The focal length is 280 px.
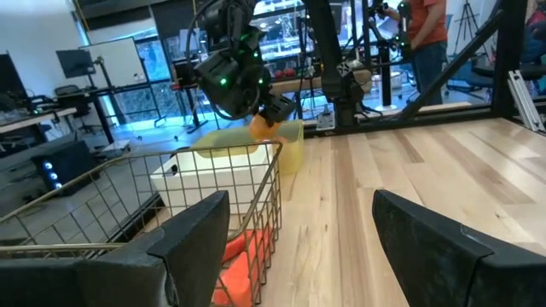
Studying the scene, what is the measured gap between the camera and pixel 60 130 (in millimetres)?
3548

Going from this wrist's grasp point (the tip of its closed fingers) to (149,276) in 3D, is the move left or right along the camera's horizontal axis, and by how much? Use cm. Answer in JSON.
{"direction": "left", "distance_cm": 3.4}

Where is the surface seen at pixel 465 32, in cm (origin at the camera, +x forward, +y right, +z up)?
(354.1, 246.0, 159.8)

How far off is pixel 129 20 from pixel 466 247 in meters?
5.181

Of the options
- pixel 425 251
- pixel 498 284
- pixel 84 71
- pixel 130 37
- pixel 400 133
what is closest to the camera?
pixel 498 284

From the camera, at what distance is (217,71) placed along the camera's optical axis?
0.462 m

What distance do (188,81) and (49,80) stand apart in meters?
1.971

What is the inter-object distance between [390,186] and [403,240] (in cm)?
40.0

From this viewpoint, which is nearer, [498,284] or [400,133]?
[498,284]

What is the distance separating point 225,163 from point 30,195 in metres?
3.824

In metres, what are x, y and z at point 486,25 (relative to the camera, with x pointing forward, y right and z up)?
(0.597, 0.462, 0.286)

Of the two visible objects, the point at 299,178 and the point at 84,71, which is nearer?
the point at 299,178

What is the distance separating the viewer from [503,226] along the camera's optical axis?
1.066ft

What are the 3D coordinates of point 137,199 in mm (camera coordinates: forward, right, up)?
(465, -233, -74)

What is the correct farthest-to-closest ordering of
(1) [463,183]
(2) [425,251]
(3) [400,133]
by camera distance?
(3) [400,133] → (1) [463,183] → (2) [425,251]

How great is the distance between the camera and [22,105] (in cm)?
296.4

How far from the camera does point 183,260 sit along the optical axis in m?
0.067

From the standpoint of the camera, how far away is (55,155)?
306.4 cm

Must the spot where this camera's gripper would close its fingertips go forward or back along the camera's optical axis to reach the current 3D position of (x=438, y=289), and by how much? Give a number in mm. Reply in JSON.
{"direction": "back", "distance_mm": 40}

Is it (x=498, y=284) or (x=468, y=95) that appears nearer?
(x=498, y=284)

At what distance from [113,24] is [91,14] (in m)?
0.326

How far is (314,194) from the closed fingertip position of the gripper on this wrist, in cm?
36.9

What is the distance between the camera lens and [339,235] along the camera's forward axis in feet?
1.192

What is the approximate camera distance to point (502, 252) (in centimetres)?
5.9

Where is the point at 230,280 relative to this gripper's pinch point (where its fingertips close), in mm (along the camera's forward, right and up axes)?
(168, -55, -107)

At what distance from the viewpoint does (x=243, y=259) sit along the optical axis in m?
0.306

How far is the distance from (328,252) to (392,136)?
1.370ft
